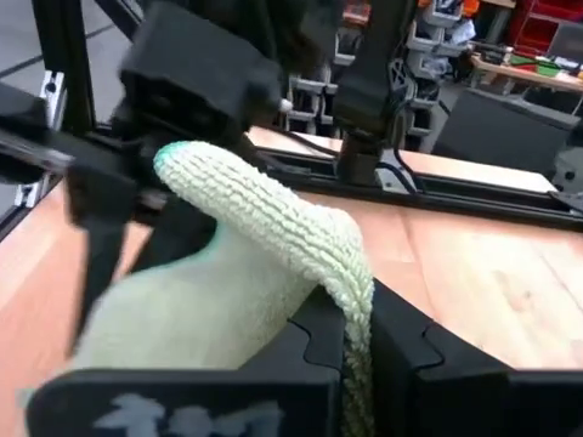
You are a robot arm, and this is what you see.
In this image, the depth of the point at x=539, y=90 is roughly 2095 mm.
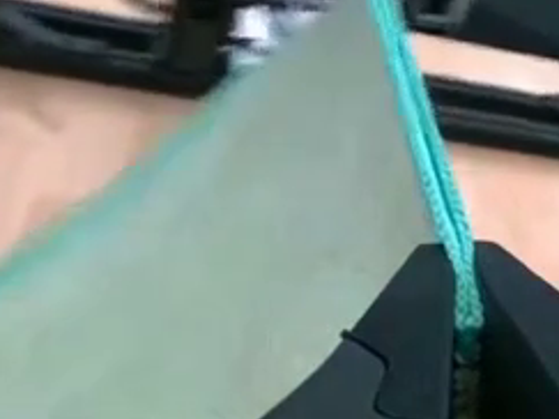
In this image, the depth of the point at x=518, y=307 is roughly 80 mm.
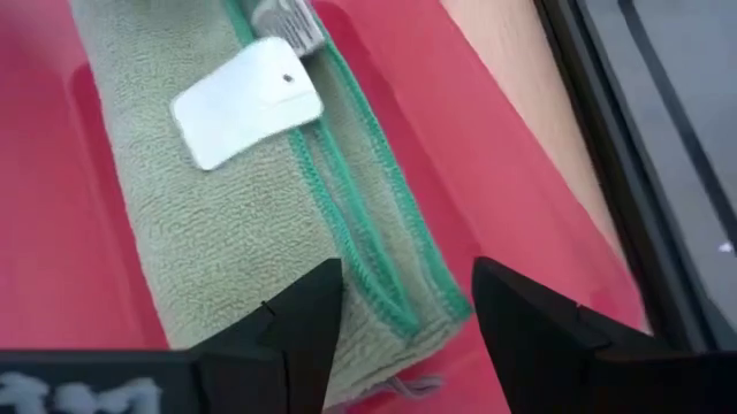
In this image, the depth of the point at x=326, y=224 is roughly 120 mm.
